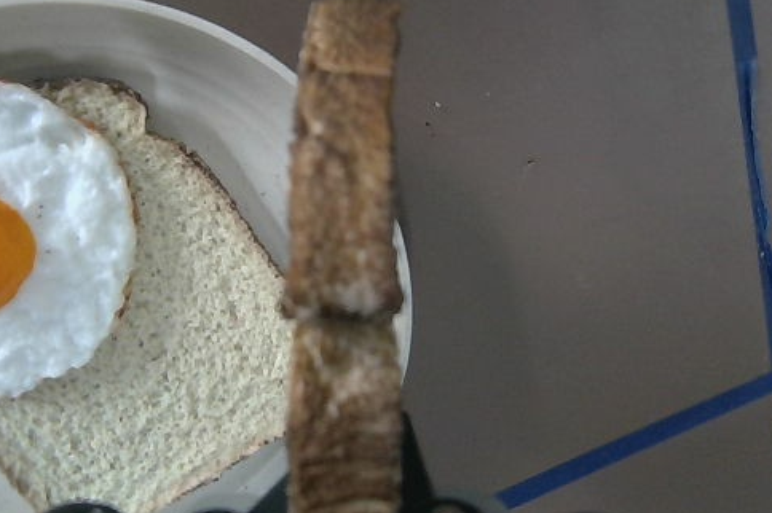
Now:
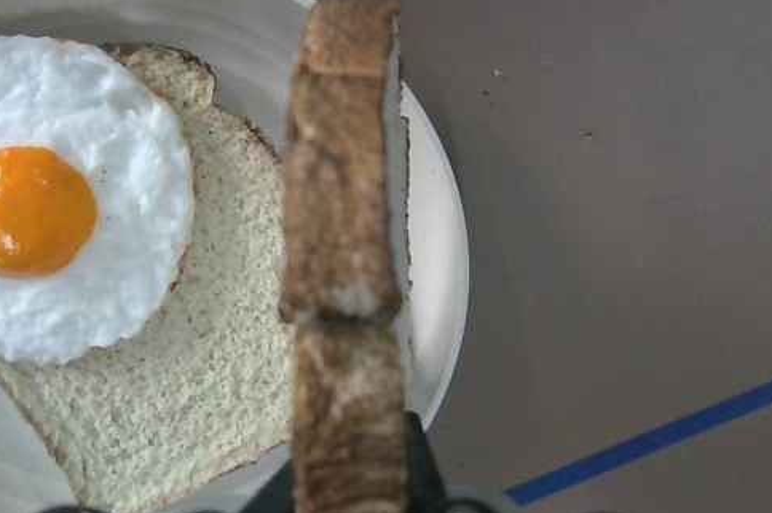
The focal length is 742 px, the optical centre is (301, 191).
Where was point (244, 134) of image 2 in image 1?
[180, 159]
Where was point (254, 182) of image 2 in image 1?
[194, 205]
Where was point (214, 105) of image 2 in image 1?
[148, 133]
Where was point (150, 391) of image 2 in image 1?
[107, 416]
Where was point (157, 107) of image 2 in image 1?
[89, 140]
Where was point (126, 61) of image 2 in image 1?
[56, 97]
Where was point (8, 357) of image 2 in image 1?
out of view
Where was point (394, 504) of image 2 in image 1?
on the gripper
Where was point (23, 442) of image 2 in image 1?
out of view
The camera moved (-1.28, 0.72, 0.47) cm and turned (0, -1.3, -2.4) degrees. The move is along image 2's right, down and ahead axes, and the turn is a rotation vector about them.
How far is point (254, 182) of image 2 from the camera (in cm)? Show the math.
Same point in image 1: (194, 205)
Lens distortion: small
Without the rotation = (194, 205) rotated by (0, 1.3, 2.4) degrees = (211, 201)
Parallax in x = 211 - 254 = -43 px
Pixels from centre = 211 - 301 = -90 px
Depth = (focal length × move right - pixels from centre × move ahead) / parallax = (742 × (-1.28) - (-90) × 0.47) / (-43) = (-949.76 - (-42.3)) / (-43) = -907.46 / (-43) = 21.1 cm
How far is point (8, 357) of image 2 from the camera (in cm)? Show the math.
Same point in image 1: out of view, so can't triangulate
Depth ≈ 20.5 cm
